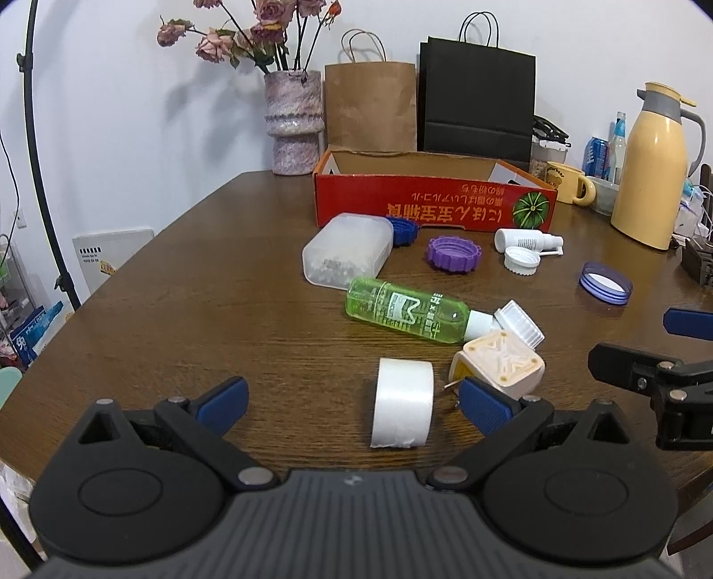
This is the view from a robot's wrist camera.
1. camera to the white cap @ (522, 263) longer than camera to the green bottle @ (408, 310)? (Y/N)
Y
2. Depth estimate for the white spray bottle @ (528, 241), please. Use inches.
13.8
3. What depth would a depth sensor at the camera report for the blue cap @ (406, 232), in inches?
14.2
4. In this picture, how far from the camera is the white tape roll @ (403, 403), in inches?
5.6
